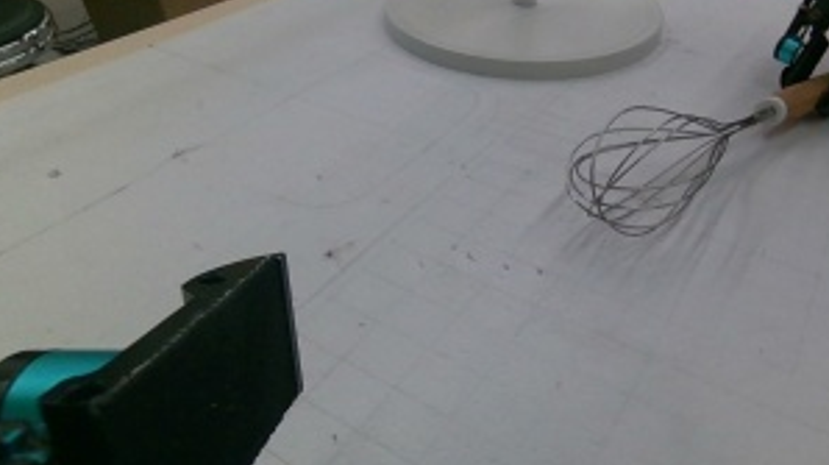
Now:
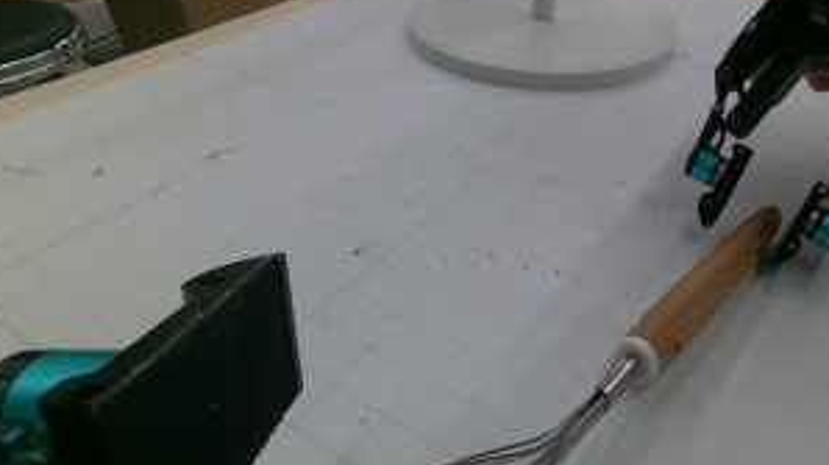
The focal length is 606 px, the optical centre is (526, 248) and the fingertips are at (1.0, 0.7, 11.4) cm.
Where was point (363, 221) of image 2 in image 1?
[335, 221]
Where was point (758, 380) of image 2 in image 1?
[751, 384]
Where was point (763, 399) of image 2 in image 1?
[757, 405]
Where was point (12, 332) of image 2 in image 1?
out of view
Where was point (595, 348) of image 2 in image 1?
[579, 353]
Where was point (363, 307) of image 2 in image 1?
[335, 313]
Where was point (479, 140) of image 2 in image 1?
[458, 133]
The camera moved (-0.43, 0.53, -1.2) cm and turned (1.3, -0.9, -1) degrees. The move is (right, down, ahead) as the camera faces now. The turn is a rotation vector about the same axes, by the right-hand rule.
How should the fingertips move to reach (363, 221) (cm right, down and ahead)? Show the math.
Match in image 1: (335, 221)
Lens distortion: small
Without the rotation = (335, 221) rotated by (-1.3, 0.9, 1) degrees = (346, 232)
Shift in x = 346 - 363 = -17 px
Pixels from centre = 346 - 526 = -180 px
Depth = (focal length × move right - pixels from centre × move ahead) / shift = (606 × (-0.43) - (-180) × (-1.2)) / (-17) = (-260.58 - 216) / (-17) = -476.58 / (-17) = 28.0 cm
Right of the camera = (x - centre x) × depth / focal length = (363 - 526) × 28.0 / 606 = -7.5 cm
Down from the camera = (y - centre y) × depth / focal length = (221 - 248) × 28.0 / 606 = -1.2 cm
From the fingertips = (right, down, depth) - fingertips = (-7.5, -1.2, 28.0) - (1.0, 0.7, 11.4) = (-8.5, -1.9, 16.6) cm
Between the fingers? no
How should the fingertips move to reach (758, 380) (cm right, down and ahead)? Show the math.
Match in image 1: (751, 384)
Lens distortion: small
Without the rotation = (751, 384) rotated by (-1.3, 0.9, 1) degrees = (761, 403)
Shift in y = 403 - 380 = 23 px
Pixels from centre = 403 - 248 = 155 px
Depth = (focal length × move down - pixels from centre × move ahead) / shift = (606 × 0.53 - 155 × (-1.2)) / 23 = (321.18 - (-186)) / 23 = 507.18 / 23 = 22.1 cm
Right of the camera = (x - centre x) × depth / focal length = (758 - 526) × 22.1 / 606 = 8.5 cm
Down from the camera = (y - centre y) × depth / focal length = (380 - 248) × 22.1 / 606 = 4.8 cm
From the fingertips = (right, down, depth) - fingertips = (8.5, 4.8, 22.1) - (1.0, 0.7, 11.4) = (7.5, 4.1, 10.7) cm
Between the fingers? no
